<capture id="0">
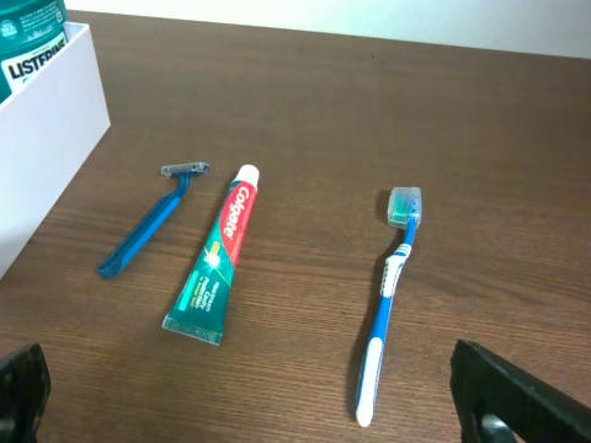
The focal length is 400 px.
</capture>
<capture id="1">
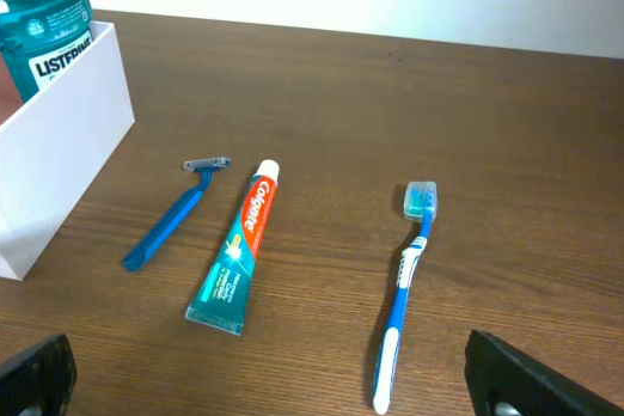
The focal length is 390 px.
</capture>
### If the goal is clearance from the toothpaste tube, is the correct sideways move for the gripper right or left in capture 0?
right

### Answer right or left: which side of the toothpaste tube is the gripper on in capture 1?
right

